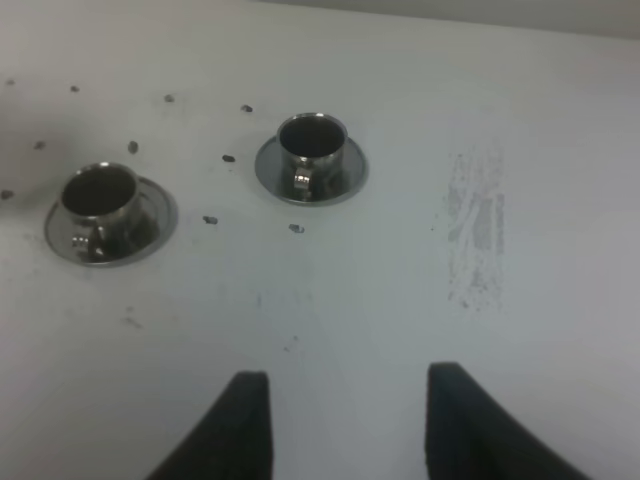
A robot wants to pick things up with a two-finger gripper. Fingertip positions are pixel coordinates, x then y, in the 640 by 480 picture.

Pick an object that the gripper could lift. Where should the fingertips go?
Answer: [[44, 229], [162, 205]]

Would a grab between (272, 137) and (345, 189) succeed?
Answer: Yes

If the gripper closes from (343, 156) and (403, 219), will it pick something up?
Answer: No

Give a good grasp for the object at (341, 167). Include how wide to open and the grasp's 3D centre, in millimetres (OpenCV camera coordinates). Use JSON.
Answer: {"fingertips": [[259, 164], [359, 165]], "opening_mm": 84, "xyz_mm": [-7, -67, 505]}

